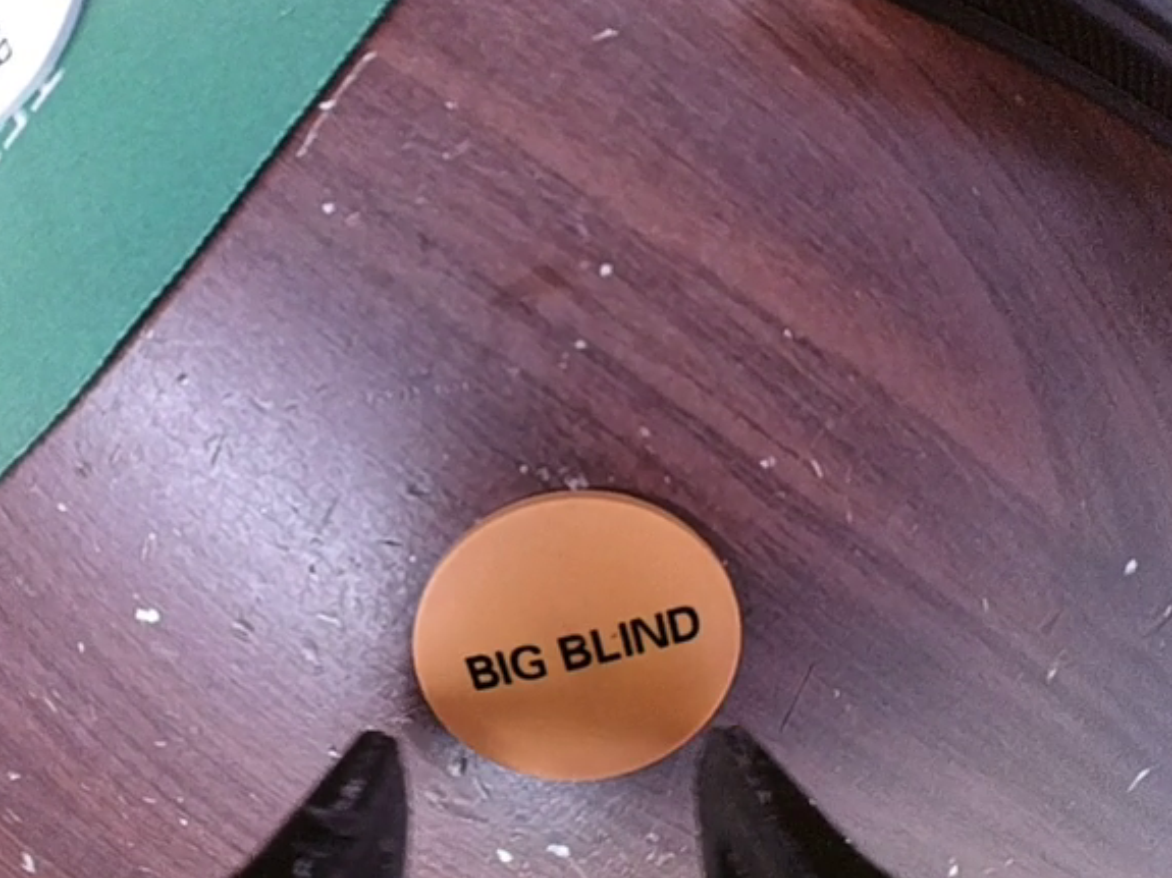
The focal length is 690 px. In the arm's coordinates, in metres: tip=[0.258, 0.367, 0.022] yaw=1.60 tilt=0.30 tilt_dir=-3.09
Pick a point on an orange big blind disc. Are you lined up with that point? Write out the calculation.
Orange big blind disc: at (579, 622)
Where the gripper would land: (552, 759)
Gap right in the picture ≈ 0.005 m
Gap up in the picture ≈ 0.023 m
Picture right, in the arm's axes = (cos(yaw), sin(yaw)) = (cos(1.60), sin(1.60)) = (-0.029, 1.000)
Picture up, in the arm's axes = (-sin(yaw), cos(yaw)) = (-1.000, -0.029)
Move = gap right × picture right + gap up × picture up = 0.005 × (-0.029, 1.000) + 0.023 × (-1.000, -0.029) = (-0.023, 0.004) m
Goal = tip + move = (0.258, 0.367) + (-0.023, 0.004) = (0.235, 0.371) m
Distance to move = √((-0.023)² + 0.004²) = 0.023 m
Lined up (within 0.02 m)? 0.023 ≥ 0.02, so no
